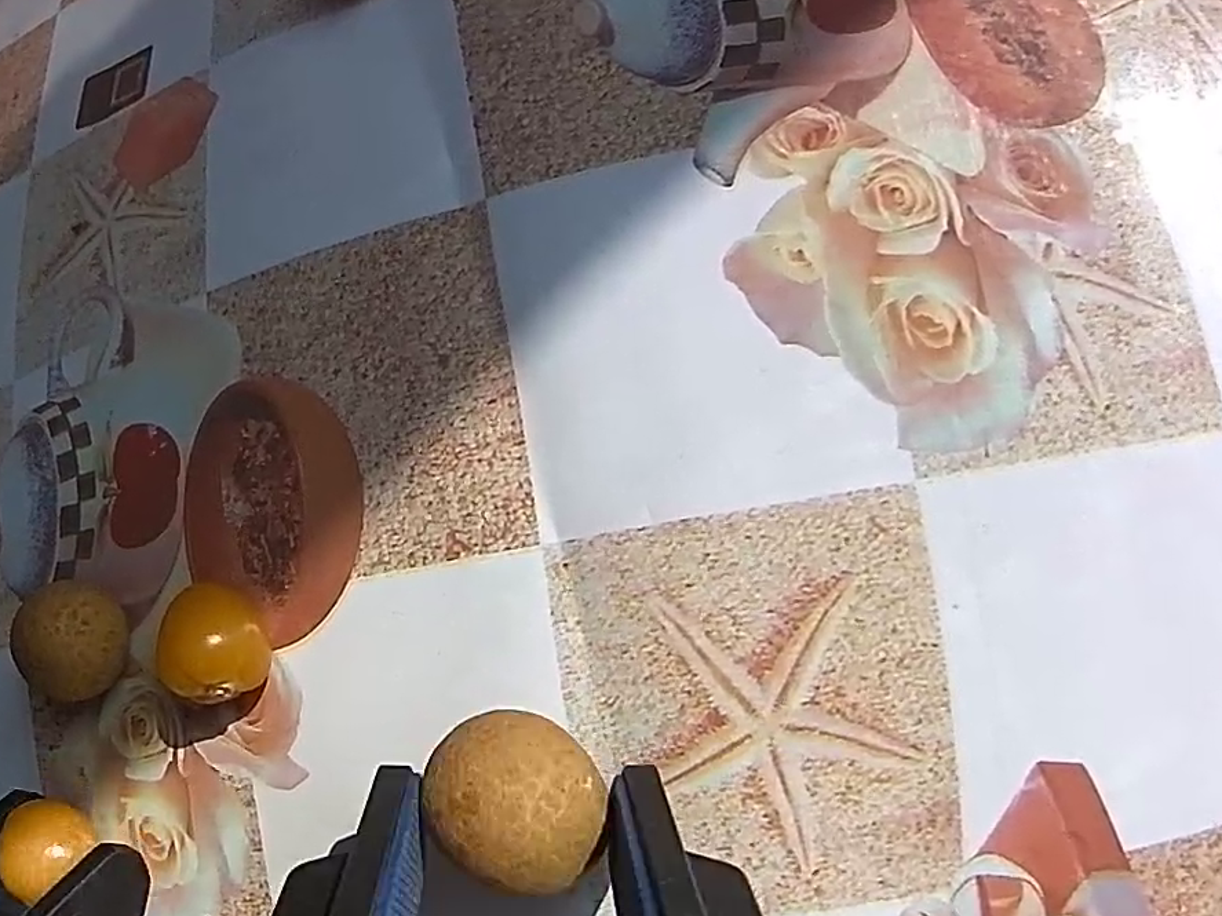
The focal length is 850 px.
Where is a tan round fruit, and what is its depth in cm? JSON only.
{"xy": [514, 799], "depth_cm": 10.8}
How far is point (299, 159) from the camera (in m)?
0.16
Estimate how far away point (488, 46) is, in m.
0.15
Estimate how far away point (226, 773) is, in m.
0.16
